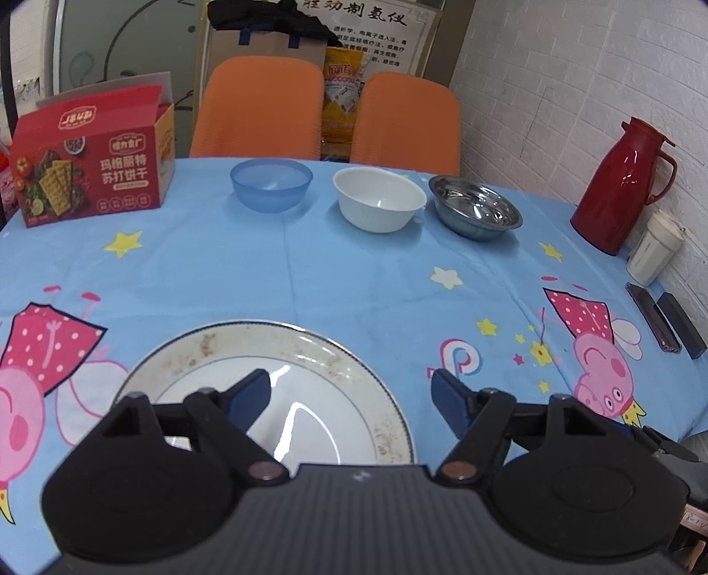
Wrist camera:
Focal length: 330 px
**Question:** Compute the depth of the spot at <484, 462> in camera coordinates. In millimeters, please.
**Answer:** Its depth is about 61 mm.

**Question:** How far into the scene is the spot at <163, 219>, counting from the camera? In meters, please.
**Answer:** Estimated at 0.33 m.

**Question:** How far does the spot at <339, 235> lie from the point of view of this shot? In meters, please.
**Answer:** It's about 0.37 m away.

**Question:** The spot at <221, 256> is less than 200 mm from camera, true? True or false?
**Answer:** false

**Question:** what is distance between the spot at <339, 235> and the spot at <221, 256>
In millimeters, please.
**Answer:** approx 135 mm

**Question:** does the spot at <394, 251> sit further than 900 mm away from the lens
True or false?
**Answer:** false

